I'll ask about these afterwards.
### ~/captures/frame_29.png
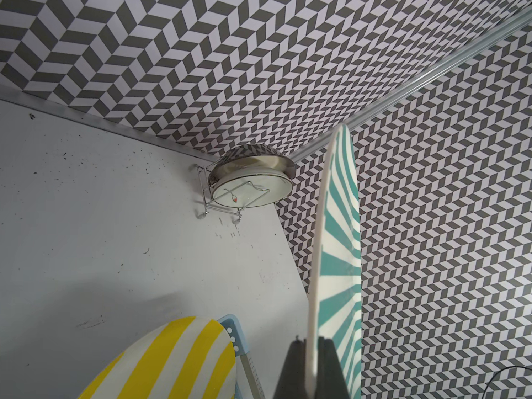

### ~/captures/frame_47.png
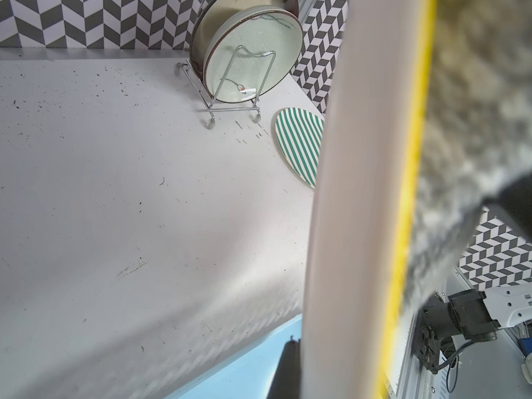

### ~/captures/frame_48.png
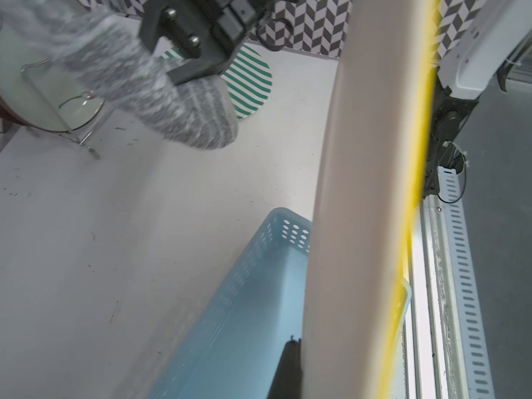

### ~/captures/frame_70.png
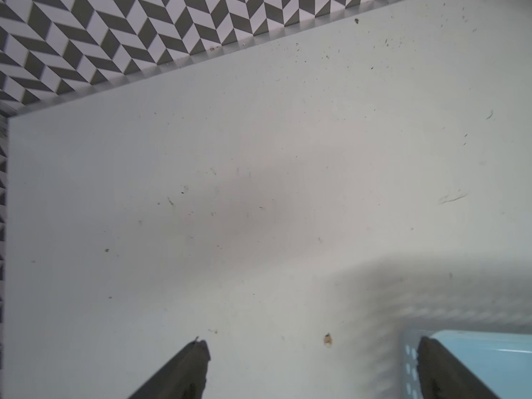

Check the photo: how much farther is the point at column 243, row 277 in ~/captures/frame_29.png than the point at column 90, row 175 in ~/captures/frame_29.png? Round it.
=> The gap is 18cm.
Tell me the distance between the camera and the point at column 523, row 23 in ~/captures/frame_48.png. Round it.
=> 24cm.
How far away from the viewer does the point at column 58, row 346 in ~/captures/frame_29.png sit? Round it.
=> Close to 29cm.
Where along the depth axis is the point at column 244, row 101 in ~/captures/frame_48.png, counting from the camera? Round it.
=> Depth: 52cm.
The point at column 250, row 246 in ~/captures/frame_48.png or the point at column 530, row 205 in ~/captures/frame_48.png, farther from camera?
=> The point at column 530, row 205 in ~/captures/frame_48.png is the more distant one.
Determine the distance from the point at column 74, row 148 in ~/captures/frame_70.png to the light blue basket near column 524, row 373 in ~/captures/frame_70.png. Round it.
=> They're about 56cm apart.
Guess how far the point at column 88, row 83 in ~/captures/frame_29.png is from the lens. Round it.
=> The depth is 39cm.
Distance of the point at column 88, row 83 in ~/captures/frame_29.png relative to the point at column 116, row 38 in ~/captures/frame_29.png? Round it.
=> About 9cm, straight-line.
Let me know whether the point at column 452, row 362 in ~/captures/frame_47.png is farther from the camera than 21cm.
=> yes
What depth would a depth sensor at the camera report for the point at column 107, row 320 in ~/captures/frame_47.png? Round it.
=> About 26cm from the camera.
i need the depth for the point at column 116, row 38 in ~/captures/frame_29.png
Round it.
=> Roughly 35cm from the viewpoint.
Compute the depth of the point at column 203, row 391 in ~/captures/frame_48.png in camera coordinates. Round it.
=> The camera is 30cm from the point at column 203, row 391 in ~/captures/frame_48.png.
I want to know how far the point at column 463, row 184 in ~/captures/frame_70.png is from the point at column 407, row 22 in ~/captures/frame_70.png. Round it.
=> The distance is about 24cm.
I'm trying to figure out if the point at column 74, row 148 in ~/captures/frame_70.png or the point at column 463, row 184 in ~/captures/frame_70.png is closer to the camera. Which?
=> The point at column 463, row 184 in ~/captures/frame_70.png is nearer the lens.
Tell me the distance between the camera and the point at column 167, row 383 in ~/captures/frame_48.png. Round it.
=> I'd say 26cm.
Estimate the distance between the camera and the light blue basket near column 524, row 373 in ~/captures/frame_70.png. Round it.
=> I'd say 19cm.
